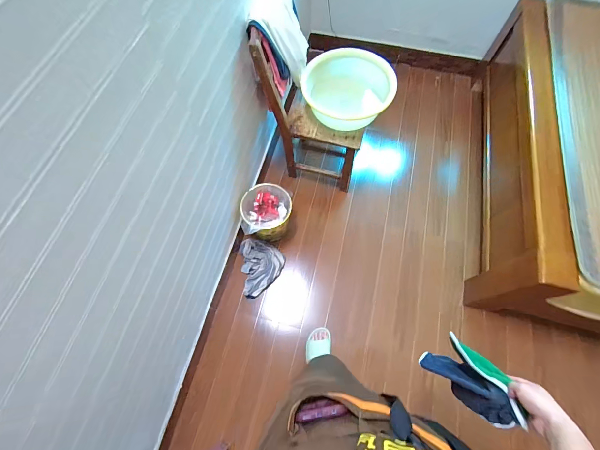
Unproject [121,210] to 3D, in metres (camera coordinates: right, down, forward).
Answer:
(-0.365, -0.031, 0.598)

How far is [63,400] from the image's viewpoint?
1.840 feet

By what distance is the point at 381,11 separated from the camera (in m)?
1.73

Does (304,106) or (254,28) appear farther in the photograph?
(304,106)

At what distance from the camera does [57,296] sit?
0.50m

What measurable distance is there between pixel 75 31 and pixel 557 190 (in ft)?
4.43

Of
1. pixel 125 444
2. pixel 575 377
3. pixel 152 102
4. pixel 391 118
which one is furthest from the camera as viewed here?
pixel 391 118

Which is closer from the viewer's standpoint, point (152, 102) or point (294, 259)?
point (152, 102)

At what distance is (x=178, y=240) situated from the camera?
33.82 inches

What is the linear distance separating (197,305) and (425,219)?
44.75 inches

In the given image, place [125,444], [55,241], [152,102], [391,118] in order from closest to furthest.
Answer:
[55,241], [152,102], [125,444], [391,118]

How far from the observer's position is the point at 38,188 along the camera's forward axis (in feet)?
1.42

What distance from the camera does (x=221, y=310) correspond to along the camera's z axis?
131.0 centimetres

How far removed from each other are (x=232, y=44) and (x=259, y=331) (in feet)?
3.63

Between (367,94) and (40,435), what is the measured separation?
138.2 cm

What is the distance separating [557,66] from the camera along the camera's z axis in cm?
123.6

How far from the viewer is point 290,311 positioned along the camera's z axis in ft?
4.39

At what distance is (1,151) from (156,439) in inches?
40.69

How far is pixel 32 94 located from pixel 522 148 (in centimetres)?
145.2

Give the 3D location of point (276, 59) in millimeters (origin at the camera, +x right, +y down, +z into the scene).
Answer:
(-84, -586, 1035)

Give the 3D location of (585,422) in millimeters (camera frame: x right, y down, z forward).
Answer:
(1235, 856, 1270)

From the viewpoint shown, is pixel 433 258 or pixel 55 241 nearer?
pixel 55 241

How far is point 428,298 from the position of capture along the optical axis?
1.32 meters
